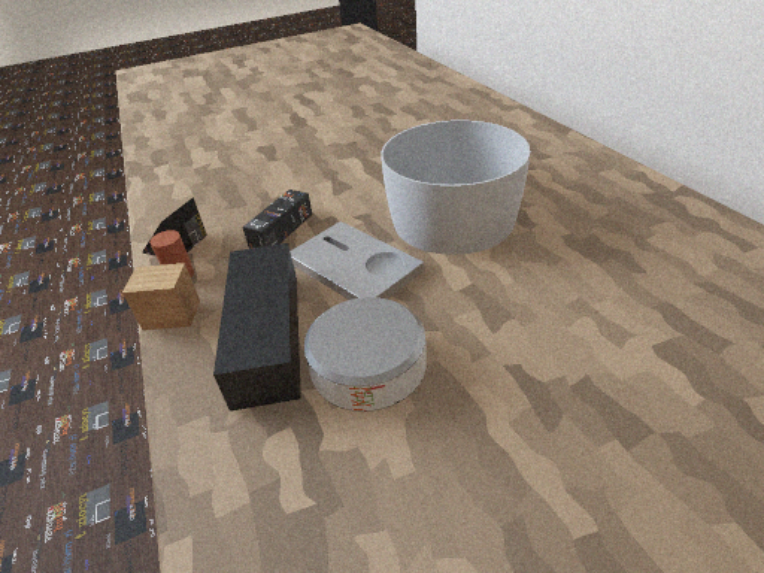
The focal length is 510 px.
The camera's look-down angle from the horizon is 40 deg.
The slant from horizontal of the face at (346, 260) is 0 deg.
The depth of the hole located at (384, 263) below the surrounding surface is 0.006 metres.
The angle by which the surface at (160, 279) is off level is 0 deg.
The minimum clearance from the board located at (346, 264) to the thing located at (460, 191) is 0.021 metres.
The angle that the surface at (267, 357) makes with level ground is 1 deg.
